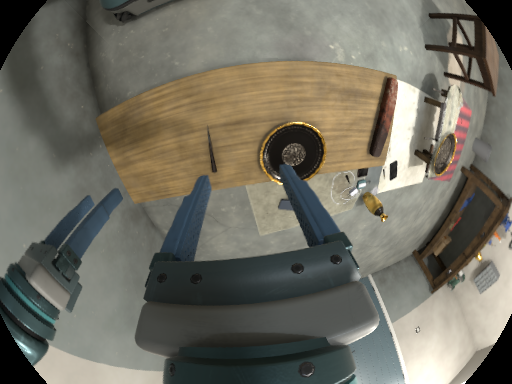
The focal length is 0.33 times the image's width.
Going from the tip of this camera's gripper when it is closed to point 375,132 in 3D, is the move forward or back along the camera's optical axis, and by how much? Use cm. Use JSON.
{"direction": "forward", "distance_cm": 20.7}

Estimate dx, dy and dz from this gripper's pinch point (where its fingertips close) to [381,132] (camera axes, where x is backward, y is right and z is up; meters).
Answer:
(-0.191, 0.354, 0.148)

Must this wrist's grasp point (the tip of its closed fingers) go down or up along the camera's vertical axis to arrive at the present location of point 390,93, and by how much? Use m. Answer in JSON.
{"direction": "up", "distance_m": 0.241}

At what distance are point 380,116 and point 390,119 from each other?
33 millimetres

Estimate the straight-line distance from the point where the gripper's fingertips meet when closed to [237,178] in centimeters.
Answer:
27.9

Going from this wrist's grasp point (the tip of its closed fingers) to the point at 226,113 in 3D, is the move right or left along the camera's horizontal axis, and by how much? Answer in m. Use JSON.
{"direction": "left", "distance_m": 0.053}

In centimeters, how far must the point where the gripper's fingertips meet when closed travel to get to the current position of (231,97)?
24.5

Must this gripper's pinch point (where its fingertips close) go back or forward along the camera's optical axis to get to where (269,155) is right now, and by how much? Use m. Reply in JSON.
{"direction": "forward", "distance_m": 0.241}

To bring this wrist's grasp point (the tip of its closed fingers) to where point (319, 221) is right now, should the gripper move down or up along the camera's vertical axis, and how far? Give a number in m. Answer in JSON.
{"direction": "down", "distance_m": 0.031}

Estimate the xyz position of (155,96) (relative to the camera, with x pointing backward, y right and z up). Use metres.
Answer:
(-0.294, -0.224, 0.213)

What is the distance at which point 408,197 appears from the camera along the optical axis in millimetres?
1077

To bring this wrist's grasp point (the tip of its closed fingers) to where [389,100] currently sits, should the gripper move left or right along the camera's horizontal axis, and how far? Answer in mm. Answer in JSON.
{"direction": "right", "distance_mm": 360}

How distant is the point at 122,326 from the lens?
1.418 ft

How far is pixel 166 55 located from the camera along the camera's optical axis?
0.460 meters

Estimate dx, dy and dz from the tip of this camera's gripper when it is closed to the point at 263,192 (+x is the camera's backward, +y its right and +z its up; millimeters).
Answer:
(-731, 51, -17)

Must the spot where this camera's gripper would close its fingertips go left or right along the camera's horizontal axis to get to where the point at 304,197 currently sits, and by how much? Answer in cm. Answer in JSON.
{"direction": "right", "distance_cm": 4.3}

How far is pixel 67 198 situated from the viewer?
0.355 m

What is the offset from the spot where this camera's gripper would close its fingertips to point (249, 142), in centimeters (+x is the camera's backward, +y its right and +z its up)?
(-22.0, -0.4, 10.1)

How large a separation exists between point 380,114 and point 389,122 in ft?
0.116

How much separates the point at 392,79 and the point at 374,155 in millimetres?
228
